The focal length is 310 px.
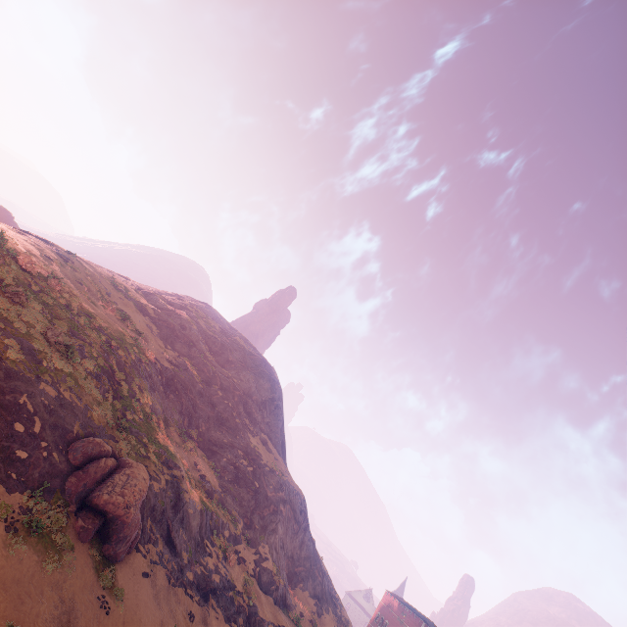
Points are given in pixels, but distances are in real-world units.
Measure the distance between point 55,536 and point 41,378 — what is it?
7.08 m

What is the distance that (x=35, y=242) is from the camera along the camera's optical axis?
84.3ft

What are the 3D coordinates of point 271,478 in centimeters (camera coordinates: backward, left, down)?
(-3691, 490, 1943)

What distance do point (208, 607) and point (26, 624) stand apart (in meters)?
13.0

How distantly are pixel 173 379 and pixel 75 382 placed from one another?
1627cm

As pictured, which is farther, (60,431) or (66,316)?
(66,316)

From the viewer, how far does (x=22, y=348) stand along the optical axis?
1534cm

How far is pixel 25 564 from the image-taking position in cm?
1073

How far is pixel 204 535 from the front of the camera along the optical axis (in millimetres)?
22094

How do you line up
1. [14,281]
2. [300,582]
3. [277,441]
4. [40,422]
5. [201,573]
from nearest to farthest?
[40,422]
[14,281]
[201,573]
[300,582]
[277,441]

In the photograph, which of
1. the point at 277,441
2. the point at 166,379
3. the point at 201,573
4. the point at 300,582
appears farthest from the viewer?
the point at 277,441

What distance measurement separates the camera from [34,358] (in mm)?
15703

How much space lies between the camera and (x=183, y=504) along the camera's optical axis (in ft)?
69.3

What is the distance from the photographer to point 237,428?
127 feet

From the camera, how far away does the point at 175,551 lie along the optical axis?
18594 millimetres

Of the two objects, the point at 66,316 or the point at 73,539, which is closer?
the point at 73,539

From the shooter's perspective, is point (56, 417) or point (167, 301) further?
point (167, 301)

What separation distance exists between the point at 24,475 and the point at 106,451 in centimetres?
367

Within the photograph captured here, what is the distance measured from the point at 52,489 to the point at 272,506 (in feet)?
82.7

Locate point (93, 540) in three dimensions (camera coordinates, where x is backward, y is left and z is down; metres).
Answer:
(-13.86, 9.72, 10.03)

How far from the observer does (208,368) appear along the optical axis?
138ft

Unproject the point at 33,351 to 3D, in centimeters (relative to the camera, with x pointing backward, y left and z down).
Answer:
(-1584, 1413, 191)

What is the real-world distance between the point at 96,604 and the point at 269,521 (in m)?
22.9
